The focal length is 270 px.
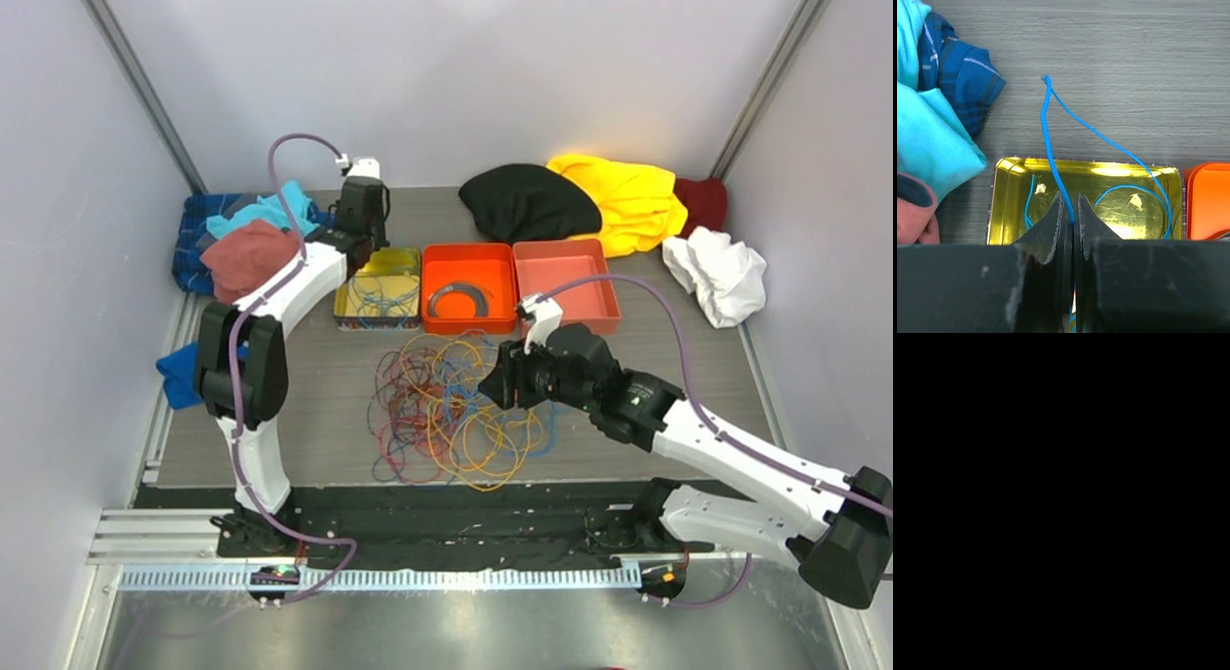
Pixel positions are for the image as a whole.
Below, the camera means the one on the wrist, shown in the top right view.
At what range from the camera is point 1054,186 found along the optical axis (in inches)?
11.36

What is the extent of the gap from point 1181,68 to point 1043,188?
0.664 feet

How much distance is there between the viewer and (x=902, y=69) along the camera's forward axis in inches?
9.94

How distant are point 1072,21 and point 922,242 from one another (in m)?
0.27

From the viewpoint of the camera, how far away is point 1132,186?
28.1 centimetres

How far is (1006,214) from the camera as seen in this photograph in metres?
0.28

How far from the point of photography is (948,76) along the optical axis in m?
0.25

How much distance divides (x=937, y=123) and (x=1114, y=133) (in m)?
0.17

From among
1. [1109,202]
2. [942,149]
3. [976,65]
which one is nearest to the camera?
[942,149]

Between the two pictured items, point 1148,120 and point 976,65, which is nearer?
point 976,65

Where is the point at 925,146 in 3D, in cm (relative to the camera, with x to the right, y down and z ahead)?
(-11.3, -1.7, 22.7)

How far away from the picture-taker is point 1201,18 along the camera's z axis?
0.30 meters

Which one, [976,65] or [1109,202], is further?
[1109,202]

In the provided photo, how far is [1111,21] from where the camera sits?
31.1 cm

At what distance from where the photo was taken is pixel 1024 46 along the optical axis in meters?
0.31

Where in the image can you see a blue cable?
[1046, 83]

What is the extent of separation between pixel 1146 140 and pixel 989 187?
178mm

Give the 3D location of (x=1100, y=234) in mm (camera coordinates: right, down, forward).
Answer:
(12, 22, 87)
